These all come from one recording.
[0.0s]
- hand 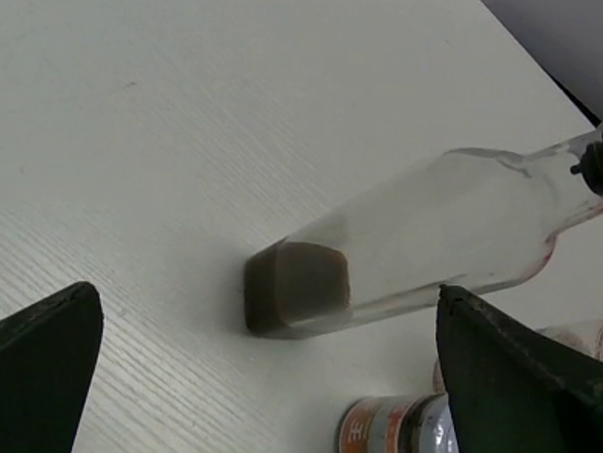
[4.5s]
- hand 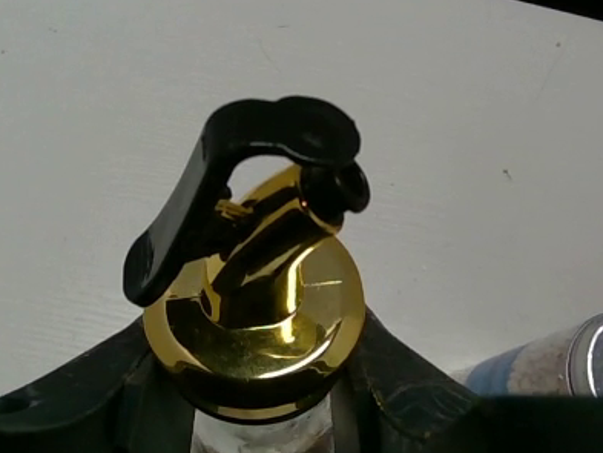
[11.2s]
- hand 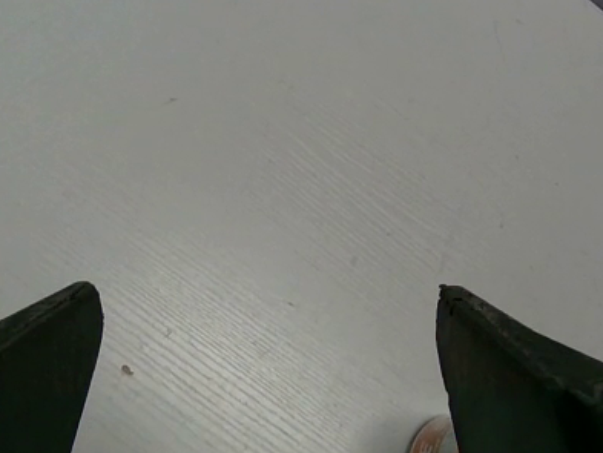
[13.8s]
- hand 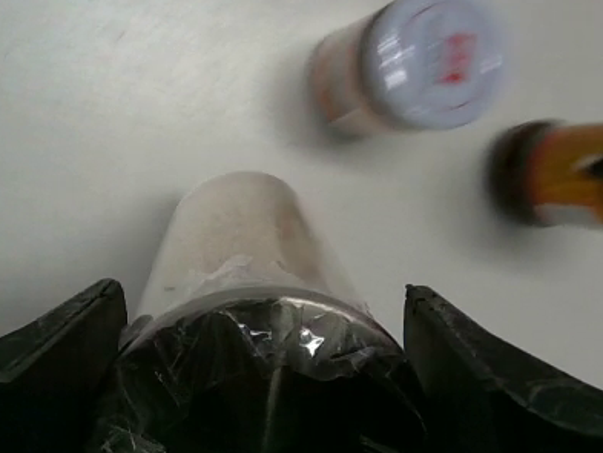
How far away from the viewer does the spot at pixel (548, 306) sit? 39.6 cm.
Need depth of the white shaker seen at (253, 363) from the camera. 10.2 cm.
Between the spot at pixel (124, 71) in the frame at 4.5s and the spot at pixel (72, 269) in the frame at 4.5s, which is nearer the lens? The spot at pixel (72, 269) in the frame at 4.5s.
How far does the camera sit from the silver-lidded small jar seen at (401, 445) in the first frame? 32.9 cm.
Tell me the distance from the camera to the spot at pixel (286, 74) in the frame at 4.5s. 43.5 cm.
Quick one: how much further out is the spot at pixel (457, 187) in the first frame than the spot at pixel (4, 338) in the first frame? 13.1 cm.
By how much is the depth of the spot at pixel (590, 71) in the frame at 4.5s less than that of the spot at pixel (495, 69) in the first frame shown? 8.7 cm.
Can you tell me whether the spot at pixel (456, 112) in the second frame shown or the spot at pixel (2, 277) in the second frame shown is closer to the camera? The spot at pixel (2, 277) in the second frame shown.
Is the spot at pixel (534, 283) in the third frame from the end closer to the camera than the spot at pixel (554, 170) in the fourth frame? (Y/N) N.
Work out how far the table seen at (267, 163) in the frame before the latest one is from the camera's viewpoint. 38.8 cm.
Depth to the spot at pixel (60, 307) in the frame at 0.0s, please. 12.3 cm.
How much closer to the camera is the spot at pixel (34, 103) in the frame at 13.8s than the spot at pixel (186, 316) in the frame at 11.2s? 5.0 cm.
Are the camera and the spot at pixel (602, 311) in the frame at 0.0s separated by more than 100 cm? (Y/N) N.
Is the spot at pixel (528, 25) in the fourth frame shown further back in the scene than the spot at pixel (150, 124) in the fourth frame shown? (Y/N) Y.
